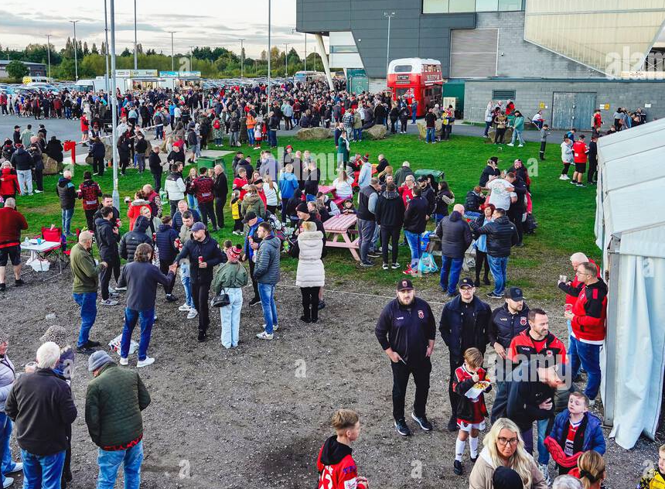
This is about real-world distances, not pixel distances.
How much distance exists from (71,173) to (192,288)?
567 centimetres

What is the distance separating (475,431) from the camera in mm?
6123

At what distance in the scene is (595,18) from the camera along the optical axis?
142 feet

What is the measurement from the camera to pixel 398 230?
38.7 ft

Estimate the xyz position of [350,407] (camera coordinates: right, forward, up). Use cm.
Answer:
(20, 716, -186)

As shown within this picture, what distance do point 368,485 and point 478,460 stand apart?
5.52 feet

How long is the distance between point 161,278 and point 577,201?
12.8m

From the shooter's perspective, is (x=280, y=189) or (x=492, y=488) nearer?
(x=492, y=488)

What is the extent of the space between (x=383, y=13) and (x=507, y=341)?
47900 millimetres

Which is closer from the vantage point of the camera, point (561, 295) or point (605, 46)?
point (561, 295)

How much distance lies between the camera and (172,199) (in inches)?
532

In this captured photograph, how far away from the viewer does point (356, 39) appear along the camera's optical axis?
5127cm

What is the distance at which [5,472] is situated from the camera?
5786mm

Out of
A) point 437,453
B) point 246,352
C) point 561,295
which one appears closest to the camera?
point 437,453

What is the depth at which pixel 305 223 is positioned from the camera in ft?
30.2

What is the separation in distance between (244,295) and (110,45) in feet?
29.2

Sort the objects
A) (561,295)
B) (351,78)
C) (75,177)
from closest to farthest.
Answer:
(561,295) → (75,177) → (351,78)

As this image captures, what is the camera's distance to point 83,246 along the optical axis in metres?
8.28

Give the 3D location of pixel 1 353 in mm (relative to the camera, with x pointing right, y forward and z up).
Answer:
(-3060, 5559, -1011)

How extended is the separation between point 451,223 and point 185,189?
673 centimetres

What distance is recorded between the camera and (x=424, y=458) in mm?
6232

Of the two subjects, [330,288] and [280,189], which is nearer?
[330,288]

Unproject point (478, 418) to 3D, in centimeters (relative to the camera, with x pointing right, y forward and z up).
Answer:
(138, 600, -164)
